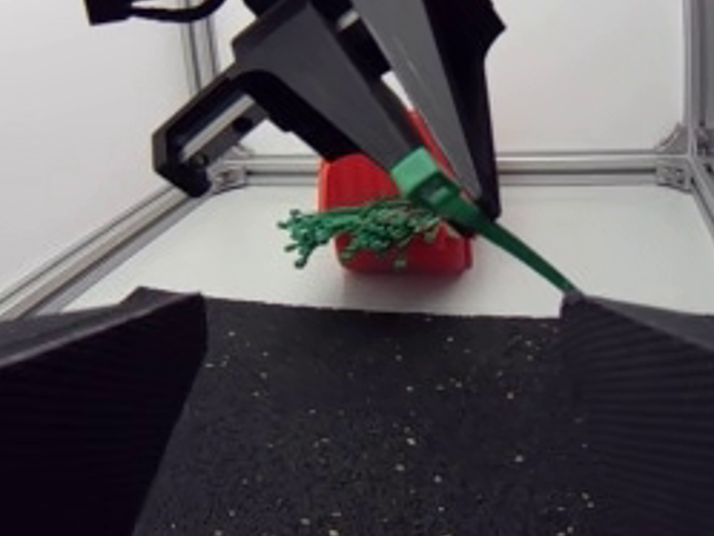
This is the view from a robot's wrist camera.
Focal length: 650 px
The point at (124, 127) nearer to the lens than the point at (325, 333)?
no
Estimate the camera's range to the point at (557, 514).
0.35m
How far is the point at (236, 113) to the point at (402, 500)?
0.27m
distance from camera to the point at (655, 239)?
0.66m
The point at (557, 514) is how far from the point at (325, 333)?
0.27m
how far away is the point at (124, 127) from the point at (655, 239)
0.67m
